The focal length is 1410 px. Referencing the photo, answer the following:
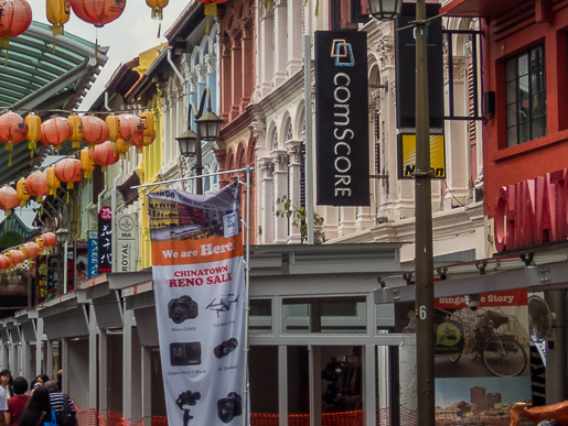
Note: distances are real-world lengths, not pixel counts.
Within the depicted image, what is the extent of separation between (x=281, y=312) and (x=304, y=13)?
1392cm

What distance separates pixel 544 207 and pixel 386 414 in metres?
3.13

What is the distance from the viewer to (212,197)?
15.3 m

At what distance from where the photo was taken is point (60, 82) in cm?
4889

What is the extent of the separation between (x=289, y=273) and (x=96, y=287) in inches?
282

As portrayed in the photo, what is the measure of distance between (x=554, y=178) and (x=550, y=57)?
3.96 meters

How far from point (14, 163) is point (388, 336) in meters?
60.4

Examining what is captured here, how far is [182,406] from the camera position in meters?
15.3

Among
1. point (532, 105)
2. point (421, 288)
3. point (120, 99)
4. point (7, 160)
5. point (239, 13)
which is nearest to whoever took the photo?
point (421, 288)

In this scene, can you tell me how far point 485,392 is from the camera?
44.9ft

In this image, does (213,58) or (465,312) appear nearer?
(465,312)

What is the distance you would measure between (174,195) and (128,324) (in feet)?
18.0

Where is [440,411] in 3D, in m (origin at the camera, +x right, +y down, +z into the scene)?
(1.50, 1.90, 13.68)

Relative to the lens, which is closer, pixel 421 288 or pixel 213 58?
pixel 421 288

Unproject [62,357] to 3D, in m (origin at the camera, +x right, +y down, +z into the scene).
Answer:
(-4.95, 3.23, 31.35)

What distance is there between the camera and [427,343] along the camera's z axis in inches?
444

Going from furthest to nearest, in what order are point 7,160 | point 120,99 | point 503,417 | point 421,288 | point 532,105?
1. point 7,160
2. point 120,99
3. point 532,105
4. point 503,417
5. point 421,288

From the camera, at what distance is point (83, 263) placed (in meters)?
49.5

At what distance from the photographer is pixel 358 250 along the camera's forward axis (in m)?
17.1

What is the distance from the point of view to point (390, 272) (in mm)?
16274

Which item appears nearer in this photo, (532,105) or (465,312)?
(465,312)

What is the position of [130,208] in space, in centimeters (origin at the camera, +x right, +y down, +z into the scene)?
(-640, -18, 5873)

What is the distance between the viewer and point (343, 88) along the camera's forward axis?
22.5m
